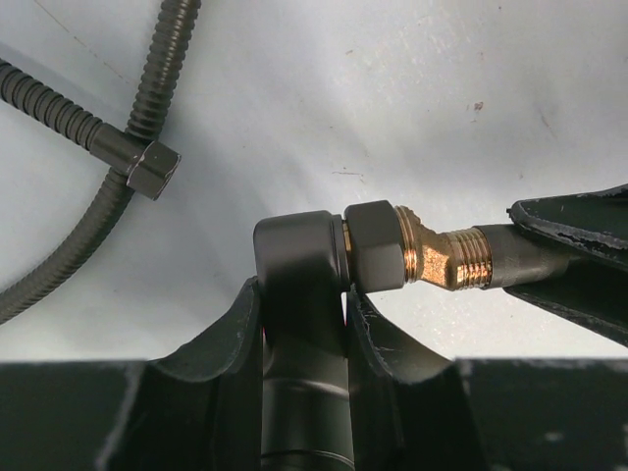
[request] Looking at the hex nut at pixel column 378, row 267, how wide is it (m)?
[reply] 0.015 m
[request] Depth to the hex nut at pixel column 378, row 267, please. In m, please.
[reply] 0.114 m
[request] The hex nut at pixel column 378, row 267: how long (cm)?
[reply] 2.7 cm
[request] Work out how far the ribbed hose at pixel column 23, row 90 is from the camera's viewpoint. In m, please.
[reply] 0.142 m
